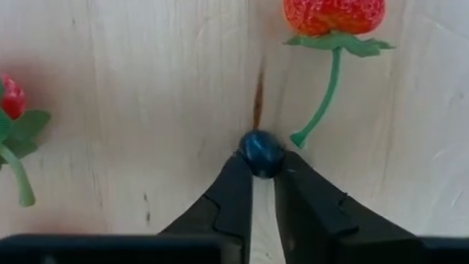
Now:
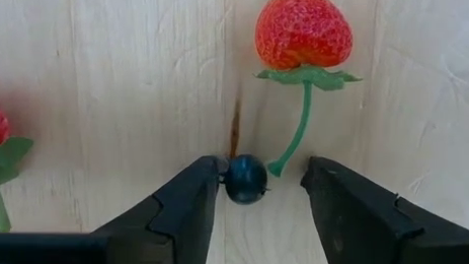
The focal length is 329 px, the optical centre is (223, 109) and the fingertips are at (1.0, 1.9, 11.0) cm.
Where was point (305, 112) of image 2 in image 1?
[332, 81]
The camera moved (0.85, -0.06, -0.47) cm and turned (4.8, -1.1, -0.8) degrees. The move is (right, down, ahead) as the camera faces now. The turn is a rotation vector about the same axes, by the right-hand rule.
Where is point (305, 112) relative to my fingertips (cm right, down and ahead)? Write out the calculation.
Match in image 1: (332, 81)
Lens distortion: small
With the camera's turn undone = (332, 81) rotated by (-4.8, 1.1, 0.8) degrees = (339, 110)
Parallax in x = 339 - 305 = 34 px
Pixels from centre = 339 - 223 = 116 px
Depth = (focal length · move right - pixels from centre · move ahead) / parallax = (329 · 0.85 - 116 · (-0.47)) / 34 = (279.65 - (-54.52)) / 34 = 334.17 / 34 = 9.8 cm
Right of the camera = (x - centre x) · depth / focal length = (305 - 223) · 9.8 / 329 = 2.4 cm
Down from the camera = (y - centre y) · depth / focal length = (112 - 109) · 9.8 / 329 = 0.1 cm
Offset = (right, down, depth) - fingertips = (2.4, 0.1, 9.8) - (1.0, 1.9, 11.0) = (1.4, -1.8, -1.2) cm
Is that point where the fingertips would close? no
